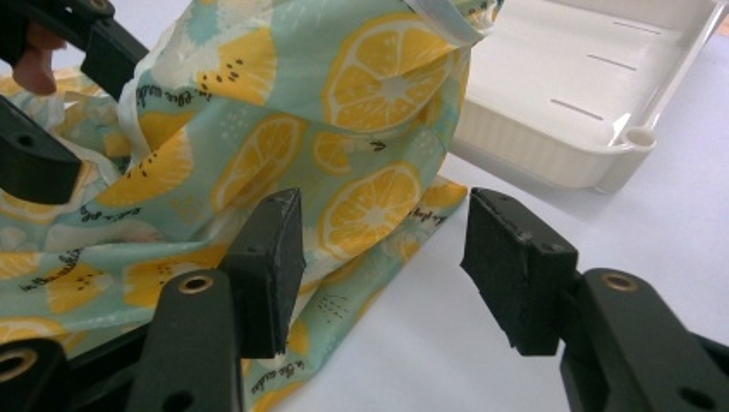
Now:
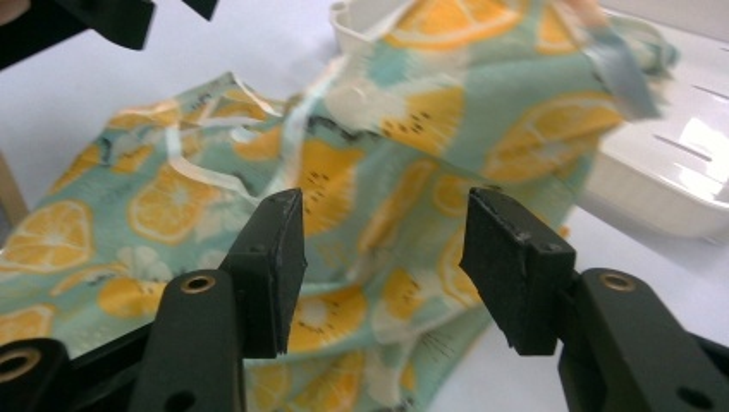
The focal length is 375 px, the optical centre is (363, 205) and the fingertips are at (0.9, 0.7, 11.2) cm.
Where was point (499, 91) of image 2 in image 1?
[304, 25]
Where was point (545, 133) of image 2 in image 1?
[375, 66]
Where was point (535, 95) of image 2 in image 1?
[342, 24]
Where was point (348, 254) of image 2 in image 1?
[203, 213]
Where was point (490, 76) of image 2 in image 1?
[292, 10]
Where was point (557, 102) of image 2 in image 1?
[370, 29]
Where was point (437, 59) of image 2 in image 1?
[244, 4]
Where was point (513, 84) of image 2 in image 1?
[316, 15]
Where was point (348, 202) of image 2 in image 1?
[186, 160]
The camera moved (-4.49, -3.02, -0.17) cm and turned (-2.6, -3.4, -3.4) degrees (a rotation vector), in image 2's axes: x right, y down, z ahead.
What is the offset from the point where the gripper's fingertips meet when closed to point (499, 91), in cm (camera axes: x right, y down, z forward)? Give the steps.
Match in image 1: (304, 25)
Lens distortion: small
Without the rotation = (304, 25) rotated by (2.6, 3.4, 3.4) degrees = (337, 2)
Shift in x = 337 - 499 = -162 px
Pixels from centre = 337 - 363 = -26 px
Depth = (focal length * move right - pixels from centre * move ahead) / shift = (375 * (-4.49) - (-26) * (-0.17)) / (-162) = (-1683.75 - 4.42) / (-162) = -1688.17 / (-162) = 10.4 cm
Right of the camera = (x - centre x) * depth / focal length = (499 - 363) * 10.4 / 375 = 3.8 cm
Down from the camera = (y - centre y) * depth / focal length = (91 - 205) * 10.4 / 375 = -3.2 cm
Offset = (right, down, depth) - fingertips = (3.8, -3.2, 10.4) - (0.9, 0.7, 11.2) = (2.9, -3.9, -0.8) cm
Would the fingertips close on that exact spot? no
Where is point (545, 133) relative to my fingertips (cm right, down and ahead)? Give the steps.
Match in image 1: (375, 66)
Lens distortion: small
Without the rotation = (375, 66) rotated by (2.6, 3.4, 3.4) degrees = (407, 47)
Shift in x = 407 - 545 = -138 px
Pixels from centre = 407 - 363 = 44 px
Depth = (focal length * move right - pixels from centre * move ahead) / shift = (375 * (-4.49) - 44 * (-0.17)) / (-138) = (-1683.75 - (-7.48)) / (-138) = -1676.27 / (-138) = 12.1 cm
Right of the camera = (x - centre x) * depth / focal length = (545 - 363) * 12.1 / 375 = 5.9 cm
Down from the camera = (y - centre y) * depth / focal length = (133 - 205) * 12.1 / 375 = -2.3 cm
Offset = (right, down, depth) - fingertips = (5.9, -2.3, 12.1) - (0.9, 0.7, 11.2) = (5.0, -3.0, 0.9) cm
Would the fingertips close on that exact spot? no
